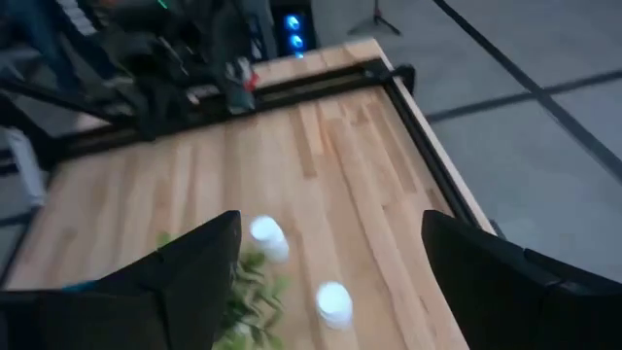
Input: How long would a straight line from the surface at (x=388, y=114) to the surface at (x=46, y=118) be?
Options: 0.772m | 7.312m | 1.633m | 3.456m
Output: 0.772m
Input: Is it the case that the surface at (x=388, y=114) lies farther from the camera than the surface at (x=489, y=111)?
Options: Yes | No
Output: No
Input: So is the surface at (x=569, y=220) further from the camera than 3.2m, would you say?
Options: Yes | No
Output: No
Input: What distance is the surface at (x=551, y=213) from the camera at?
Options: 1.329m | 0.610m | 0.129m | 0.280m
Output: 1.329m
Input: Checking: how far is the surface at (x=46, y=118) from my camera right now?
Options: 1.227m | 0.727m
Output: 0.727m
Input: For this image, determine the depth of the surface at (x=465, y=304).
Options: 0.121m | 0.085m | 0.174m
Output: 0.085m
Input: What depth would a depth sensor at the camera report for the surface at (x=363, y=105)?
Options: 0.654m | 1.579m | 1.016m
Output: 0.654m
